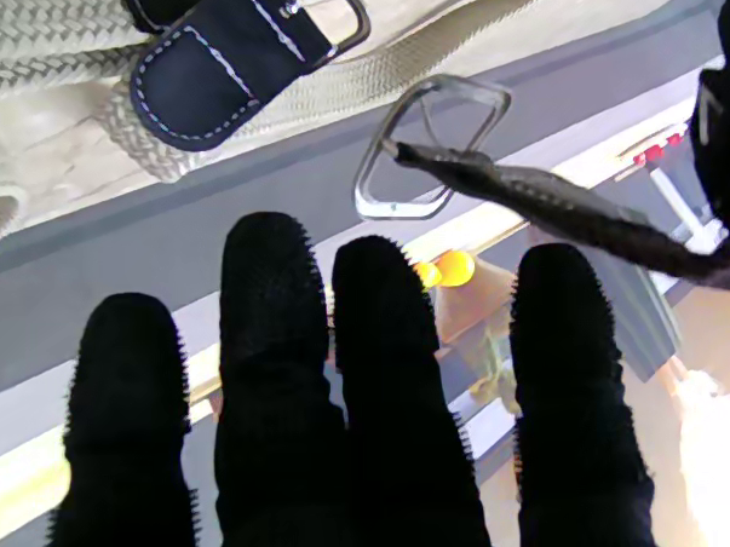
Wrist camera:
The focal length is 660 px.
Q1. Looking at this photo, what's the depth of point (649,364)?
A1. About 611 mm from the camera.

Q2. camera to point (631,16) distance pls
A2. It's roughly 796 mm from the lens.

Q3. Find the depth of point (197,324).
A3. Approximately 439 mm.

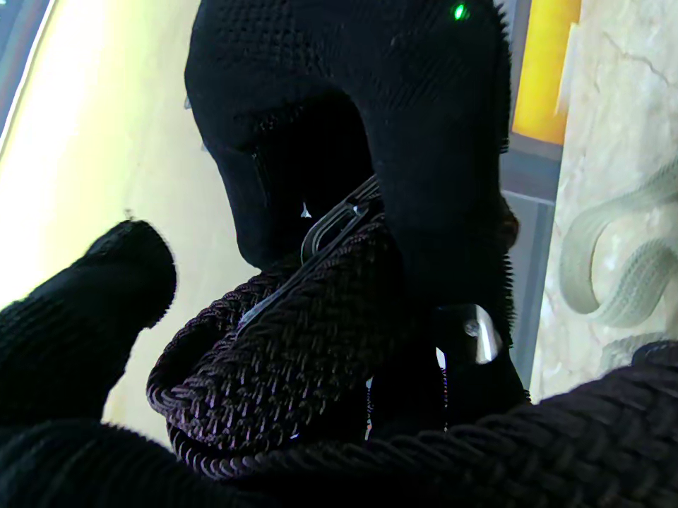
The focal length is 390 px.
Q4. Looking at this photo, what's the depth of point (19,121)?
A4. About 425 mm from the camera.

Q5. camera to point (31,226) distance pls
A5. It's roughly 406 mm from the lens.

Q6. Find the depth of point (640,46).
A6. Approximately 364 mm.

